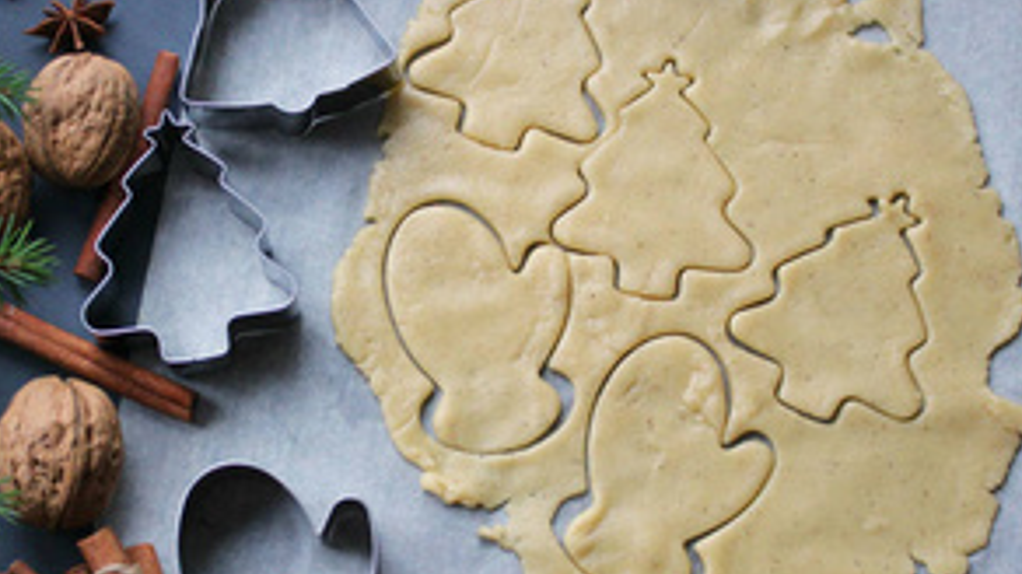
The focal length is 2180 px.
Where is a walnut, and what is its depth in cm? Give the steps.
Pixel: (57, 453)
Edges: (54, 379), (64, 526)
Size in pixels = √((64 - 54)² + (526 - 379)²) = 147 px
Physical size ≈ 4.0 cm
Distance = focal length · physical size / size in pixels = 2180 · 4.0 / 147 = 59.3 cm
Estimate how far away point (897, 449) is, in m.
0.615
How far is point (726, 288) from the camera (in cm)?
62.7
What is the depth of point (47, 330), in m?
0.618
